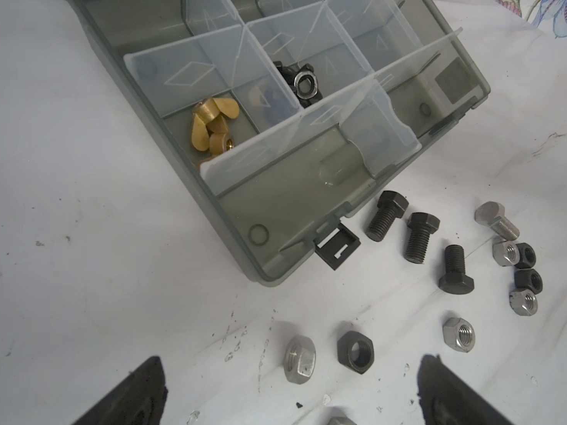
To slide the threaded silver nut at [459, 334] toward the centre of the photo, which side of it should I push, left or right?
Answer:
Right
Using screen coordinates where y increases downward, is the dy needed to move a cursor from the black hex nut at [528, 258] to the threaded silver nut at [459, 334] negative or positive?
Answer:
Positive
